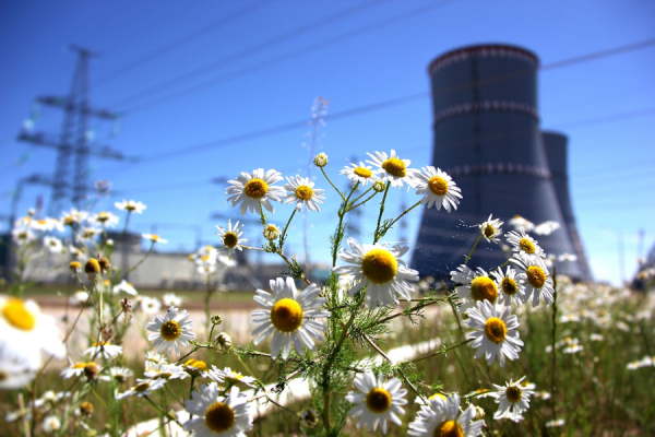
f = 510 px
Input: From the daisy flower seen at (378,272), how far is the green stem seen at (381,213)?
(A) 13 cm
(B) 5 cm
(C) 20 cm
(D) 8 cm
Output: B
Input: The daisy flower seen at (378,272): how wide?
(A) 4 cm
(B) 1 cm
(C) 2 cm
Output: A
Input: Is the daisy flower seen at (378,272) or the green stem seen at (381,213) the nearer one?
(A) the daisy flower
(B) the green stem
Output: A
